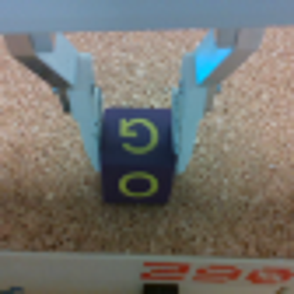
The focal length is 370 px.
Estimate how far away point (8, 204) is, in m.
0.187
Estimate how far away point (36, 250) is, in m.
0.174
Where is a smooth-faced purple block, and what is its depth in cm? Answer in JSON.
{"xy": [138, 159], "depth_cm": 17.4}
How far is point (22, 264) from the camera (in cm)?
18.7
